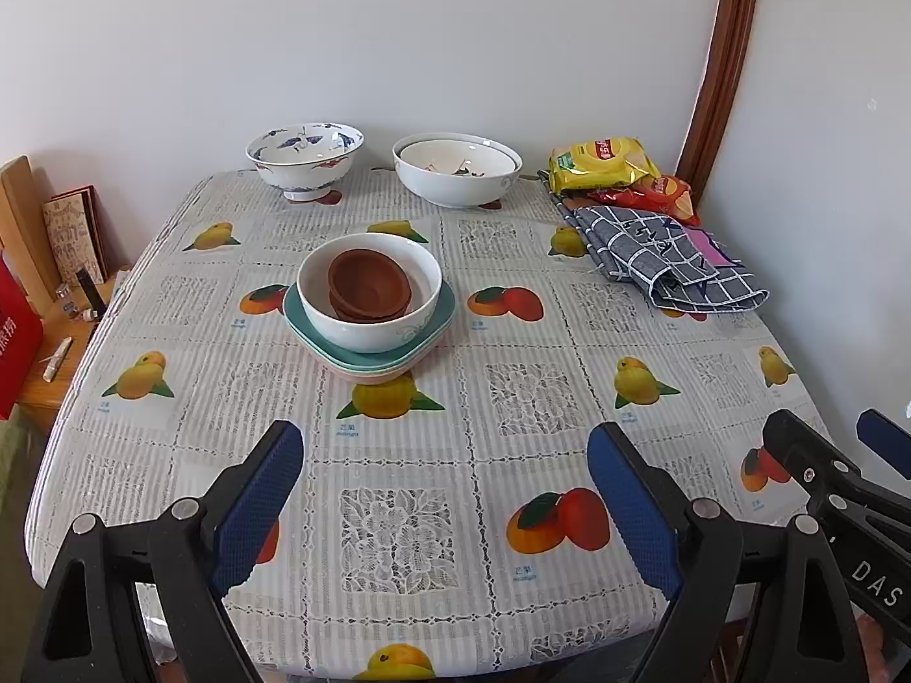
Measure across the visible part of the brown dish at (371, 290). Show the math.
Actual span: about 7.1 cm
Opposite edges: (328, 285), (410, 285)
Span in the image = 410 - 328 = 82 px
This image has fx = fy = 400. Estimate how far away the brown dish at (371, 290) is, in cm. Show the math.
Distance from the camera = focal length * actual span / span in the image = 400 * 7.1 / 82 = 34.6 cm
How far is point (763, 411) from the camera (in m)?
0.346
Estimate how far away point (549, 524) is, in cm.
26.1
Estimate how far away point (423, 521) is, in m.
0.256
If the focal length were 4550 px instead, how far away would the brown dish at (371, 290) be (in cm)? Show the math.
Distance from the camera = focal length * actual span / span in the image = 4550 * 7.1 / 82 = 394.0 cm
